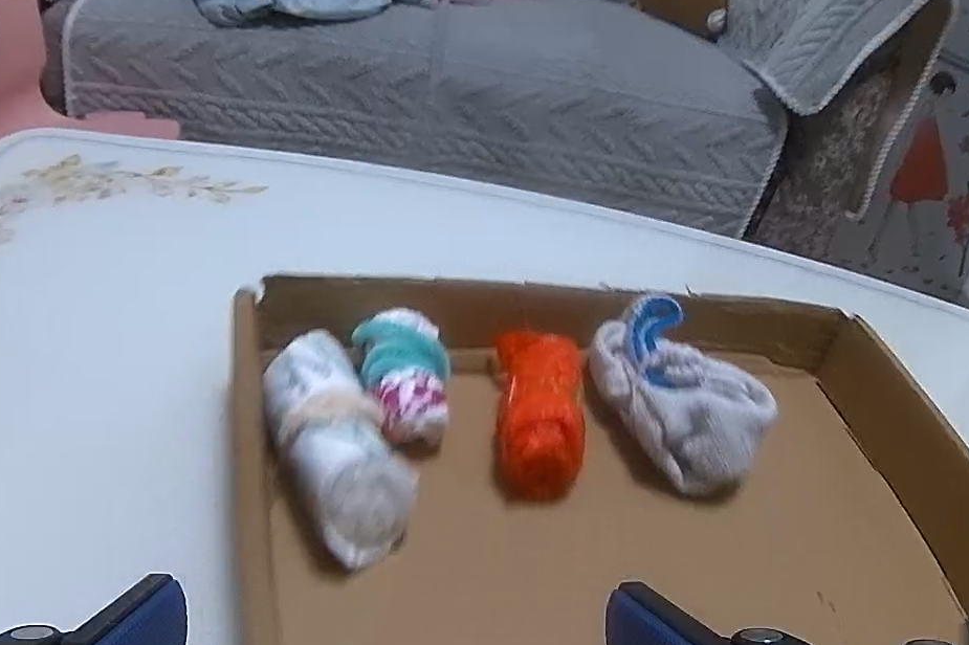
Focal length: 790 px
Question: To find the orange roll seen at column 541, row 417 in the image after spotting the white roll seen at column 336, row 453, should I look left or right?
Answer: right

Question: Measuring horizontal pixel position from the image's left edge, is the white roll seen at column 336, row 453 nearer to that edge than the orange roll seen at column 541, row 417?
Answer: yes

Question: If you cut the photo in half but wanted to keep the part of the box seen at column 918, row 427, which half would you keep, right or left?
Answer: right

